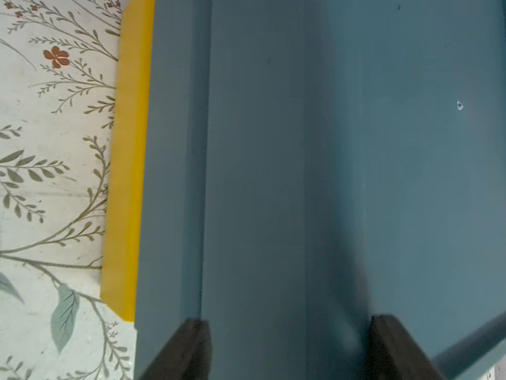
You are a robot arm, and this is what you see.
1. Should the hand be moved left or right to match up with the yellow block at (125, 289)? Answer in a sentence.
Measured against the claw, the yellow block at (125, 289) lies left.
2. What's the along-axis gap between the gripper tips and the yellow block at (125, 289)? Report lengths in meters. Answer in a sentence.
The yellow block at (125, 289) lies ahead of the gripper tips, along the gripper axis, by 0.072 meters.
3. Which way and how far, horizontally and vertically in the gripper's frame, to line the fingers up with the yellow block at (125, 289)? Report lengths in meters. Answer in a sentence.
The alignment correction needed for the yellow block at (125, 289) in the gripper frame is 0.094 meters left and 0.066 meters down.
